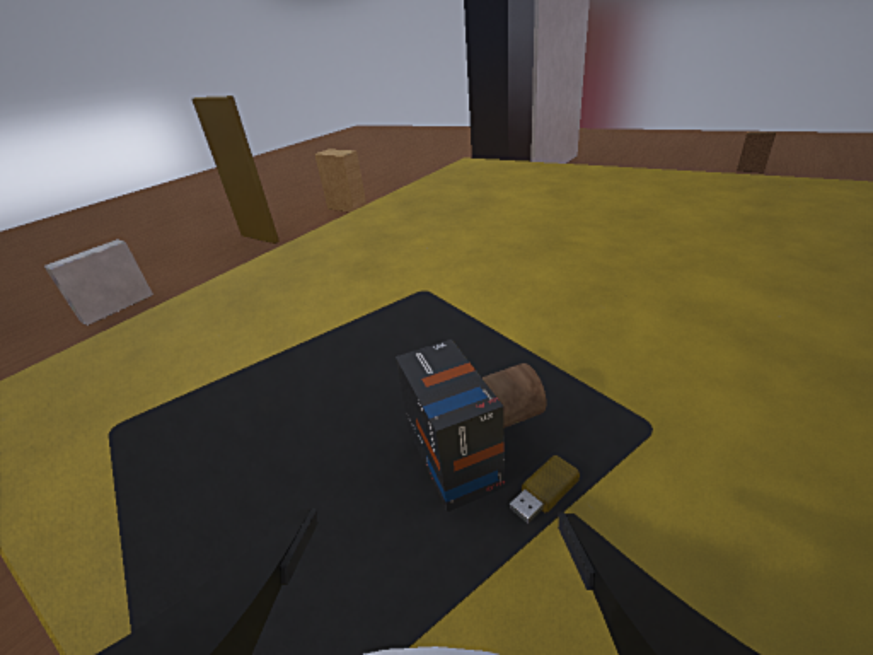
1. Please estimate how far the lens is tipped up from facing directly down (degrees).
56
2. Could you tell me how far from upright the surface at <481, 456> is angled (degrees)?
0
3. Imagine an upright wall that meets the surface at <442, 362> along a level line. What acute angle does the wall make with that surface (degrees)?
90
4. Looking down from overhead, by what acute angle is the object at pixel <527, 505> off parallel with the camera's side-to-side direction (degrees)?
41
